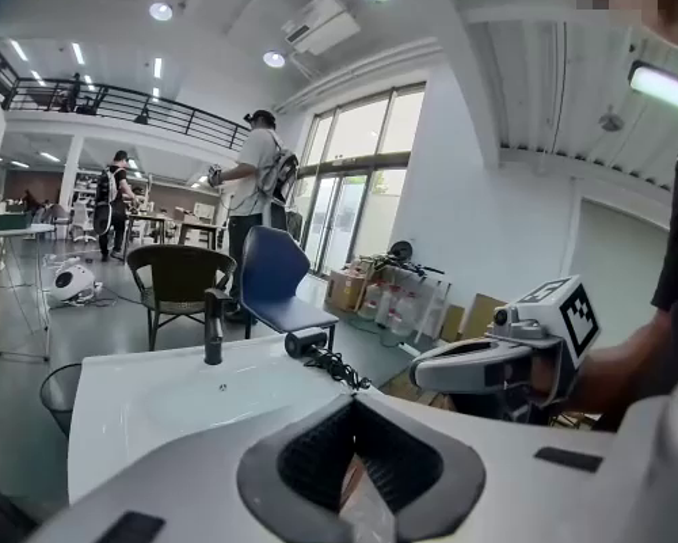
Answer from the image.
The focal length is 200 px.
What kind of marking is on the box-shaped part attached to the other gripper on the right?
It has a black-and-white square marker pattern on its faces.
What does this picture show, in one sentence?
It shows a gripper's view over a white sink in a spacious indoor workspace, with chairs, people and a second gripper around it.
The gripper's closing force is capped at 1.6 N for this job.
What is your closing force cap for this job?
The closing force is capped at 1.6 N.
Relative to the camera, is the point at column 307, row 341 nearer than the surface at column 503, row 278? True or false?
True
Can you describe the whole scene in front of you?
You are in a large, bright workshop-like room with white walls, tall windows and a railed upper level. A white sink with a dark faucet is close by, with a woven chair and a blue chair behind it. Two people wearing backpacks stand further back, and an arm with another gripper is at the right.
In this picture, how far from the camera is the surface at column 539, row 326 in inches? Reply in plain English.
The surface at column 539, row 326 sits about 5.3 inches away.
